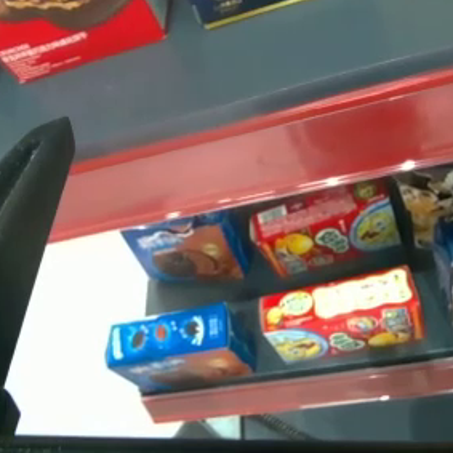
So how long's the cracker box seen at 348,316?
0.144 meters
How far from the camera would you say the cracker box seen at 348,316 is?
0.481 meters
